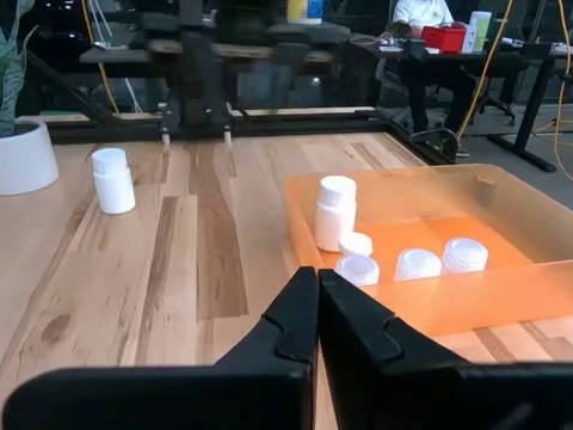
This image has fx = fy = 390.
[request] What's the extra depth of the surface at (439, 36) beyond the surface at (82, 292)?
[reply] 2034 millimeters.
[request] What is the distance between the camera and the surface at (484, 61)?
[reply] 2484 millimeters.
[request] In this image, is the surface at (293, 208) over 200 millimeters away from the camera?
[reply] Yes.
[request] Range to the surface at (42, 312)?
[reply] 322 millimeters.
[request] depth of the surface at (141, 326)
[reply] 312 millimeters.
[request] Quick check: how far is the surface at (484, 61) from the surface at (82, 292)?
[reply] 2796 millimeters.
[request] The surface at (216, 318) is how far from the camera?
[reply] 322 millimeters.
